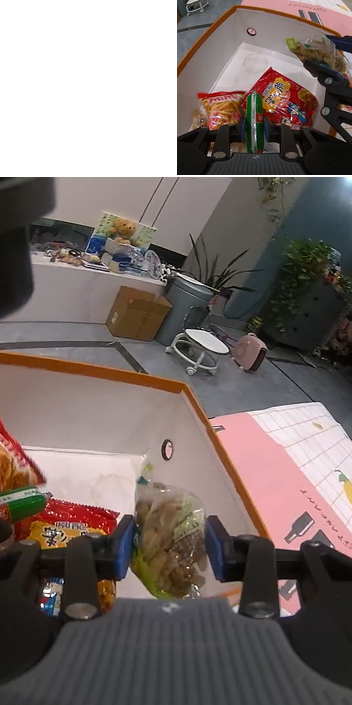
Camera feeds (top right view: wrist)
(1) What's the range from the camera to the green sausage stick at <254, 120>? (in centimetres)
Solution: 13.6 centimetres
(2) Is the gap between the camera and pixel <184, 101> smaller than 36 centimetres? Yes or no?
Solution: yes
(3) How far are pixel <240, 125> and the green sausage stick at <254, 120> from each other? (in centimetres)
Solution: 3.2 centimetres
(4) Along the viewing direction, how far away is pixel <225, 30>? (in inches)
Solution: 8.1 inches
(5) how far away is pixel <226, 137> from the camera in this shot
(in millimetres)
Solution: 77 millimetres
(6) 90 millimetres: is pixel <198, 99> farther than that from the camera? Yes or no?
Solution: yes
